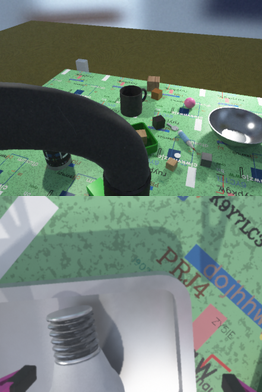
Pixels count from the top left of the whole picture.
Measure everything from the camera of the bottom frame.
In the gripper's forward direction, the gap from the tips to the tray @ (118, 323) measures 4 centimeters.
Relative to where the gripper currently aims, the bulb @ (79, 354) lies 3 centimeters to the left and 1 centimeter up.
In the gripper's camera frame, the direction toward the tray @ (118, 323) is up.
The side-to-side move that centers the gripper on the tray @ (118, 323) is 1 centimeter to the left.
